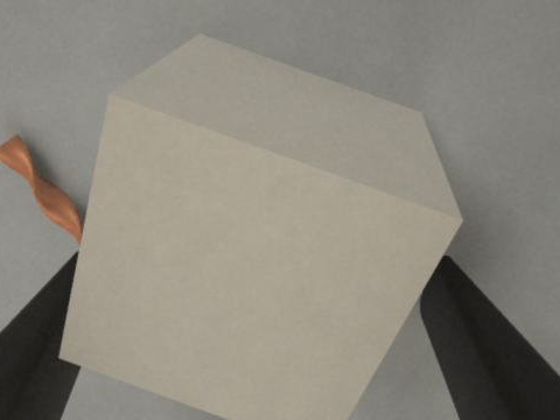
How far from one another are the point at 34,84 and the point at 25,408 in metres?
0.071

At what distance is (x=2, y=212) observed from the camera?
0.138 m

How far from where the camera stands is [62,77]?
12.0cm

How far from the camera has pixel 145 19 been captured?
113mm

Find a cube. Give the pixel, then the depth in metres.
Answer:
[253,236], 0.077 metres

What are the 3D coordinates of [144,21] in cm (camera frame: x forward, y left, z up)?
(11.3, 2.8, 3.9)

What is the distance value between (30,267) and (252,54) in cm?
8.4

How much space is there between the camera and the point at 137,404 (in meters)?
0.163

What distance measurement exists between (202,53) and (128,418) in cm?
11.7

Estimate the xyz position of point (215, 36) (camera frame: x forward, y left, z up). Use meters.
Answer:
(0.113, 0.013, 0.035)

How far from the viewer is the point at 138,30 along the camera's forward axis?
11.4 centimetres

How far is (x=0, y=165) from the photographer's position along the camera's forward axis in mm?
132

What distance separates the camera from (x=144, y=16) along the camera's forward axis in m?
0.113

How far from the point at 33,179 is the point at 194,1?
0.180ft

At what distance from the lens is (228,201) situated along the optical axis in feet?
0.246
